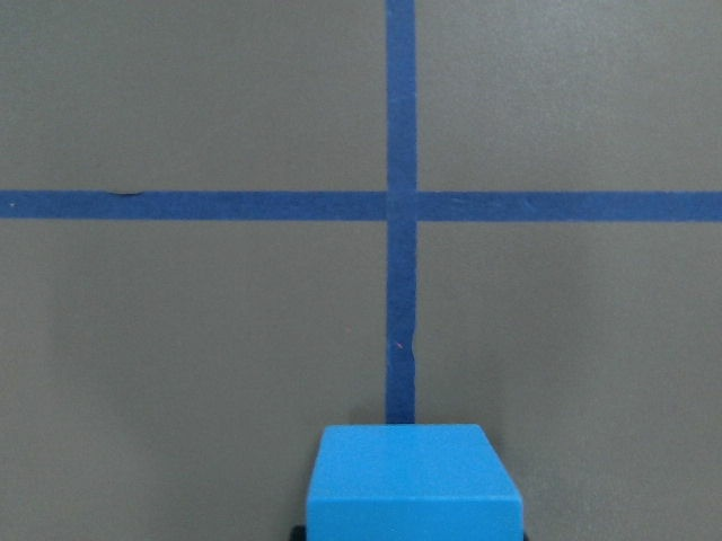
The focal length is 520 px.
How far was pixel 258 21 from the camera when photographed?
179 millimetres

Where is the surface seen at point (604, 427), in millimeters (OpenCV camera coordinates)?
(80, 52, 171)

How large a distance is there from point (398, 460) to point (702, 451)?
0.11m

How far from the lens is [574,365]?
0.564 feet

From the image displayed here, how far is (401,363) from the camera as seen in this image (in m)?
0.17

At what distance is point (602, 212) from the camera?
0.17 metres

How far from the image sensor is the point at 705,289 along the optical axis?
170 mm

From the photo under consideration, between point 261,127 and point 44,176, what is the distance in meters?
0.08

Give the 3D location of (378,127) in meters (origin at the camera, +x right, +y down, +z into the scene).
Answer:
(0.006, -0.048, 0.176)

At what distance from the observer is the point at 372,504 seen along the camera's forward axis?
0.383ft

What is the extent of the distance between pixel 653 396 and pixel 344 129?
0.444 feet

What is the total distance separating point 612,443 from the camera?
0.560 ft

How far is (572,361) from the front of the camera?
0.564ft

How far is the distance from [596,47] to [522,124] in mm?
35

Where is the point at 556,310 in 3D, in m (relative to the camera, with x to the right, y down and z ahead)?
(0.065, 0.014, 0.172)

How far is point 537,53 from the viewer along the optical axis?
0.570 feet

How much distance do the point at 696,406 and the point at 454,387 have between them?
0.259ft
